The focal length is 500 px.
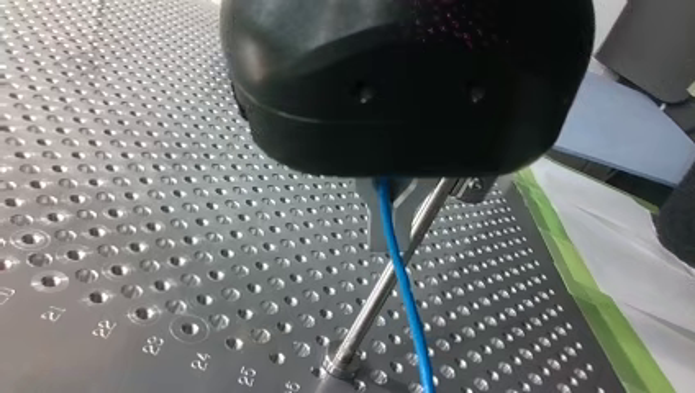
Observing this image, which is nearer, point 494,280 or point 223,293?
point 223,293

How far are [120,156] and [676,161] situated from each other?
1.021m

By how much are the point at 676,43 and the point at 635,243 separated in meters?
0.790

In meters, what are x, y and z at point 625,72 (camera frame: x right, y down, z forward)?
(0.710, -0.364, 1.304)

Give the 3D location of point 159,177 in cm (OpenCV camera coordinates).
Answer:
(-11.8, -2.1, 30.6)

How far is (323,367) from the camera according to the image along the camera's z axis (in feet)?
0.757

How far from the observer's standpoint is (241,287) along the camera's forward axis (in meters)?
0.253

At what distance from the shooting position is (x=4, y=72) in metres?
0.333

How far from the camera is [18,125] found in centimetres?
29.1

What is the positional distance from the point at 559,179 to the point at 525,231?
0.298 meters

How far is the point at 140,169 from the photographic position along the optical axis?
1.007 ft

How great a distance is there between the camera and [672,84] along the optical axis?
119.1 centimetres

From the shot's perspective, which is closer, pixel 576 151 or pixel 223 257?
pixel 223 257

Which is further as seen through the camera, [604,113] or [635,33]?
[635,33]

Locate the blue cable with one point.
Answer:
(399, 271)

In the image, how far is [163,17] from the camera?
1.918ft

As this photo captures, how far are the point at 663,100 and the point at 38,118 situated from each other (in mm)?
1335

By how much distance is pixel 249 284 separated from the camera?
0.258 m
